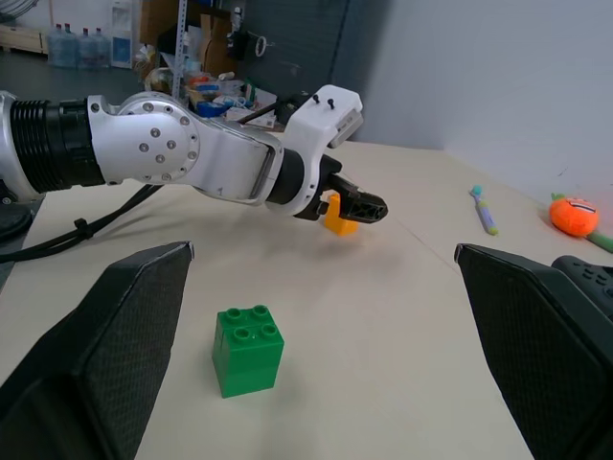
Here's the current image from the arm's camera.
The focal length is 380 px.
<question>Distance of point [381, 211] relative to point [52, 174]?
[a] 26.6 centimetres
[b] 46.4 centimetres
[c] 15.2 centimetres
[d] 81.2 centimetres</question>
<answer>[a]</answer>
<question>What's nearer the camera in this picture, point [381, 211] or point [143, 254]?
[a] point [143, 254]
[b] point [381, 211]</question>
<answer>[a]</answer>
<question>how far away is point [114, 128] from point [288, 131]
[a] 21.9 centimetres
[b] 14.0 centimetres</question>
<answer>[b]</answer>
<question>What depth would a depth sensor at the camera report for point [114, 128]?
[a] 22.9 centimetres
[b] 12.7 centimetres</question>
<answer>[a]</answer>
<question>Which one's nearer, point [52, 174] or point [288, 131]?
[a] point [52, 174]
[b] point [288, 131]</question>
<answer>[a]</answer>
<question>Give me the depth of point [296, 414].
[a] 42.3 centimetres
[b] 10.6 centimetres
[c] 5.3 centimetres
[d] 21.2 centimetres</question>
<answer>[d]</answer>
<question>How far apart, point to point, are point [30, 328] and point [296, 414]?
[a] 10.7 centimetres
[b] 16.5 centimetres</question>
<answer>[b]</answer>
